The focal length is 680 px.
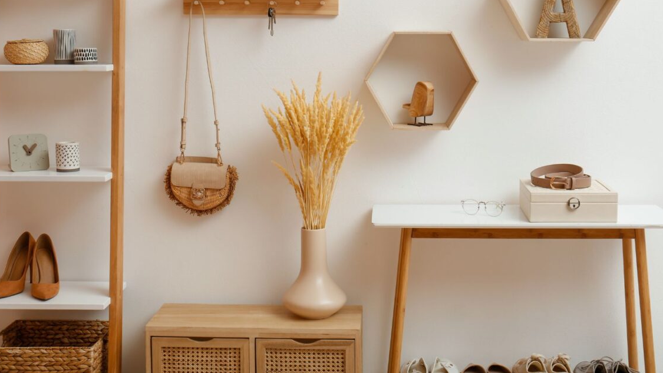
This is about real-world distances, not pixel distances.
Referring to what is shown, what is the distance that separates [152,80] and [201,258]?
75 centimetres

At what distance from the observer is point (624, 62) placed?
263 cm

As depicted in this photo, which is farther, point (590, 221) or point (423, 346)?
point (423, 346)

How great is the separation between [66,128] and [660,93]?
233cm

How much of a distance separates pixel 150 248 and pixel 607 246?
6.03 feet

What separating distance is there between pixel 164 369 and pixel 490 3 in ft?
6.08

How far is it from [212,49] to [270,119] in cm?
44

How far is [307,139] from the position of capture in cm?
246

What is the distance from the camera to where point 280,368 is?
254 cm

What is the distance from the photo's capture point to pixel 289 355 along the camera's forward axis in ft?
8.29

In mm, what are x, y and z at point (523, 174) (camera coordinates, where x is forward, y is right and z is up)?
(2707, 758, 49)

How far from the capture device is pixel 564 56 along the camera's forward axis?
2.63m

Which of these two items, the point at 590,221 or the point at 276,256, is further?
the point at 276,256

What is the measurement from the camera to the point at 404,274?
2.54 meters

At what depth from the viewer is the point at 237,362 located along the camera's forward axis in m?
2.54

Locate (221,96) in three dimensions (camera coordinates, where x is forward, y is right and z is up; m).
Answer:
(2.71, -0.44, 0.36)

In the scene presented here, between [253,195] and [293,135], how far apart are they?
0.39 meters

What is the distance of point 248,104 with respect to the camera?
271cm

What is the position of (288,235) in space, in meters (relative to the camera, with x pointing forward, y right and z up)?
(2.78, -0.18, -0.20)

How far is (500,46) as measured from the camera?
2631mm
